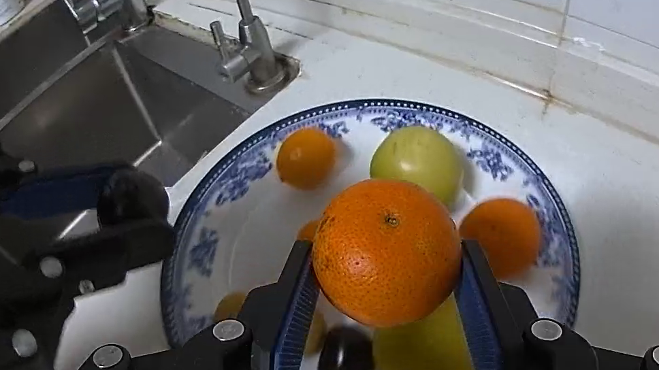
If you index the photo as a matrix with rows counted from the top, does the dark round fruit seen at (347, 347) sit in a later row than the large orange seen at (385, 245)? Answer: yes
With two side-by-side cameras at this spot, which would have the smaller pixel offset between views: the large orange seen at (385, 245) or the dark round fruit seen at (347, 347)? Answer: the dark round fruit
If this picture were rotated 90 degrees counterclockwise, which of the large orange seen at (385, 245) or the dark round fruit seen at (347, 347) would be further left? Answer: the large orange
